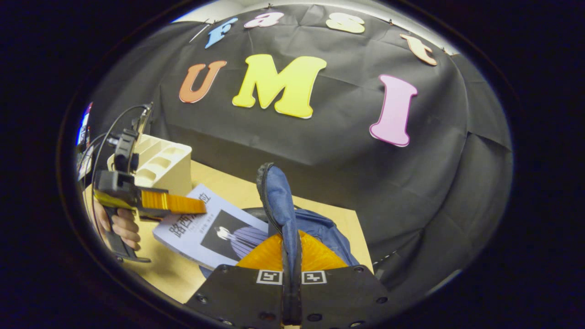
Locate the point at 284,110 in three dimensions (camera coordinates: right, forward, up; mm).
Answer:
(-19, 503, 286)

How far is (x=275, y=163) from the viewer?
601 mm

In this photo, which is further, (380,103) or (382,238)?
(382,238)

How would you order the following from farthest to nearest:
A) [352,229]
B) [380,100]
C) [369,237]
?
1. [369,237]
2. [352,229]
3. [380,100]

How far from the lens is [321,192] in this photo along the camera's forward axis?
62.4 centimetres

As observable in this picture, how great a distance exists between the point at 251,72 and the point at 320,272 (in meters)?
0.704

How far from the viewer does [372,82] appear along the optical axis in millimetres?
366

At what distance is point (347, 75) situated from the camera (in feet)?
1.262

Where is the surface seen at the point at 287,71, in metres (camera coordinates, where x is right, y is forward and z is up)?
(-0.008, 0.429, 0.460)

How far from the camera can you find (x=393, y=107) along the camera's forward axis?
0.367 meters

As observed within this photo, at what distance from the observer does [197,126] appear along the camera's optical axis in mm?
619

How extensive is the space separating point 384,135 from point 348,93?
203 mm

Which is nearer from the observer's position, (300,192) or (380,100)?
(380,100)

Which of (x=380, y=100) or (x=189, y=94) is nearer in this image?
(x=380, y=100)

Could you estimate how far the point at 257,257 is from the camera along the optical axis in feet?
0.303

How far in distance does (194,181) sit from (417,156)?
940 mm

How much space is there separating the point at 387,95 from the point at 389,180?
363 millimetres

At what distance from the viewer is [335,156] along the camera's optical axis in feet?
1.714

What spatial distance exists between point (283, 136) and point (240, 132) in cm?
19.6

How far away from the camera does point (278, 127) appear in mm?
536

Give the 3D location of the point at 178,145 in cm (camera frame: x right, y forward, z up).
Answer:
(-40.6, 41.9, 13.8)

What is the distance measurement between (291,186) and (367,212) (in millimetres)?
367

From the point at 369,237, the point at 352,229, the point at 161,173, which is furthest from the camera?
the point at 369,237
